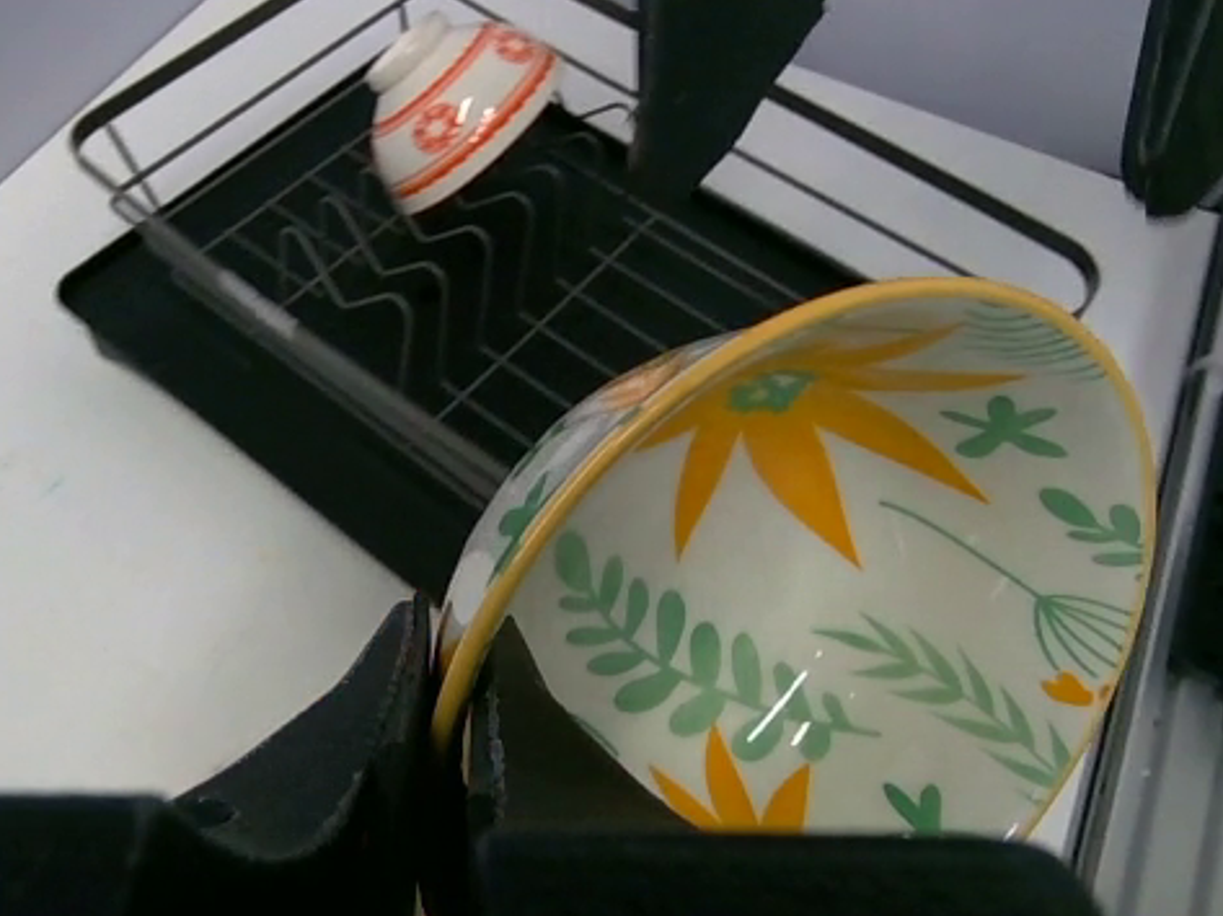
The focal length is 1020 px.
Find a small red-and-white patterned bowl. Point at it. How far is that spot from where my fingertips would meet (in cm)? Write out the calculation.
Where the fingertips would meet: pixel (460, 632), depth ≈ 14.9 cm
Small red-and-white patterned bowl: pixel (461, 89), depth ≈ 47.7 cm
Forward = object depth − fingertip depth = 47.7 − 14.9 = 32.8 cm
Right of the fingertips ≈ -1.3 cm
Down from the fingertips ≈ -21.7 cm
Distance = √(forward² + right² + down²) = √(32.8² + (-1.3)² + (-21.7)²) = 39.3 cm
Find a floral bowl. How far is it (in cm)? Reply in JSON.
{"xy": [823, 567], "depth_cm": 18.1}
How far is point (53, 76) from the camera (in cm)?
64.6
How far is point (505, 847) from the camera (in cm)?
3.4
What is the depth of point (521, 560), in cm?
11.1
